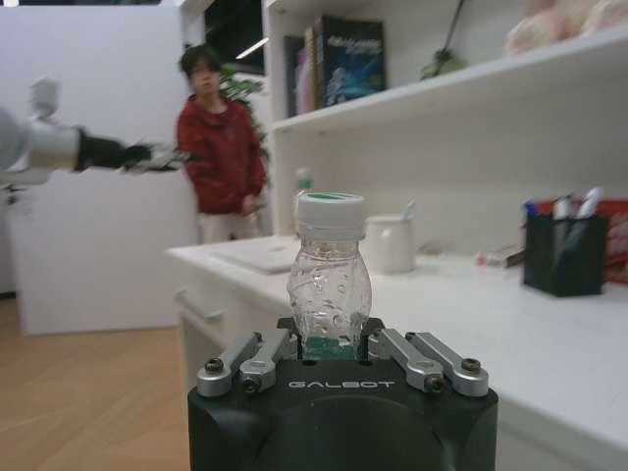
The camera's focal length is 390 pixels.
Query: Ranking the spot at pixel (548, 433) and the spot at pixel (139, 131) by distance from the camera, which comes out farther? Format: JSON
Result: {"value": "spot at pixel (139, 131)"}
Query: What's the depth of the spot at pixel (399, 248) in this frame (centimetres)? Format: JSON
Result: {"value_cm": 69.1}
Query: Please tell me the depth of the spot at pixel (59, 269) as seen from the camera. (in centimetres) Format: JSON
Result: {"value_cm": 224.1}
